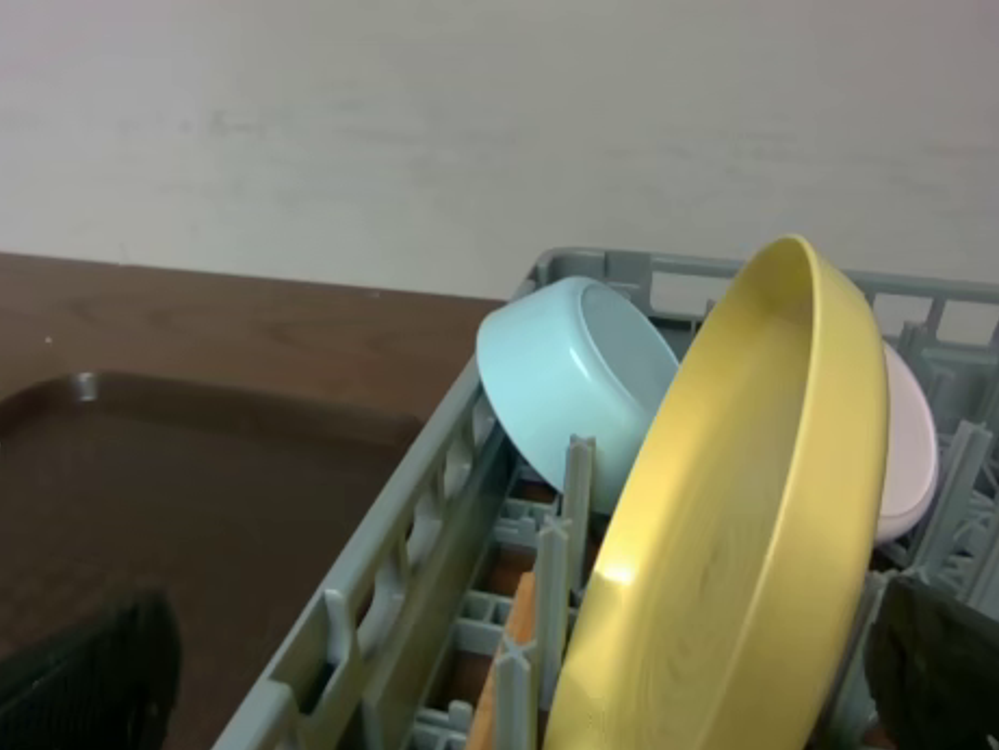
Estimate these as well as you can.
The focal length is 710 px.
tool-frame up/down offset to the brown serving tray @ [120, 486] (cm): 14.6 down
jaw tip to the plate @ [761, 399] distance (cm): 16.3
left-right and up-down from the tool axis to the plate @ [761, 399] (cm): 8.2 right and 2.9 down
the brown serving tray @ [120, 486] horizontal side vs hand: left
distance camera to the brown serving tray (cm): 39.8
